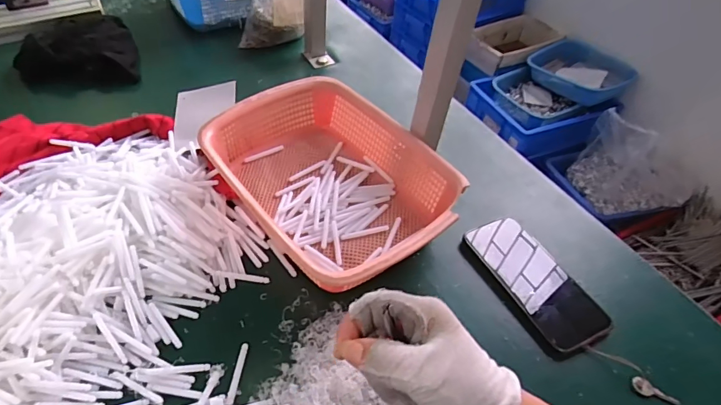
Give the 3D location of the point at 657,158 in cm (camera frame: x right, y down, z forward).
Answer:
(76.4, -11.2, 122.0)

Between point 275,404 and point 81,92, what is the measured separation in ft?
2.01

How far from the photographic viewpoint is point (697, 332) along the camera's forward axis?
0.47m

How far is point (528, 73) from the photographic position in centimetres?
149.0

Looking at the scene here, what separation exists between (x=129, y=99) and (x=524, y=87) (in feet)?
4.02

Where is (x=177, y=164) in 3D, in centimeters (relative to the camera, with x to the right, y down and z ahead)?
(-23.6, -4.8, 53.9)

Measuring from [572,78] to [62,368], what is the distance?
5.122 feet

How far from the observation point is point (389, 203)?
556mm

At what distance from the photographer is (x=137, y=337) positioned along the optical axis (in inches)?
16.17

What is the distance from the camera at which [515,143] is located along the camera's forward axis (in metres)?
1.36

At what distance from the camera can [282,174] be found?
1.892 ft

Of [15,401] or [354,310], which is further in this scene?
[15,401]

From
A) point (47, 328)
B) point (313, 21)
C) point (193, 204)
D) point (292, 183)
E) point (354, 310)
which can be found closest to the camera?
point (354, 310)

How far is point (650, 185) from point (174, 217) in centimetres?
126.5

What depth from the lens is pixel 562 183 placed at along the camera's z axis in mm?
1352

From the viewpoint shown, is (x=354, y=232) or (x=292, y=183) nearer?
(x=354, y=232)

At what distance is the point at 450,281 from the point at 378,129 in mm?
215

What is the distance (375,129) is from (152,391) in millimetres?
397

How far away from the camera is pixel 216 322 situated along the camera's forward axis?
17.29 inches

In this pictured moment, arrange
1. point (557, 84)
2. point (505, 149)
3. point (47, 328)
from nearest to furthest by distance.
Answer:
1. point (47, 328)
2. point (505, 149)
3. point (557, 84)

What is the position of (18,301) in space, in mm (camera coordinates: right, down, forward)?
(-325, 93, 380)

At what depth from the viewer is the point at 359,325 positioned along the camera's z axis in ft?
0.98

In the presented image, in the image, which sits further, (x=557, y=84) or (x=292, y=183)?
(x=557, y=84)
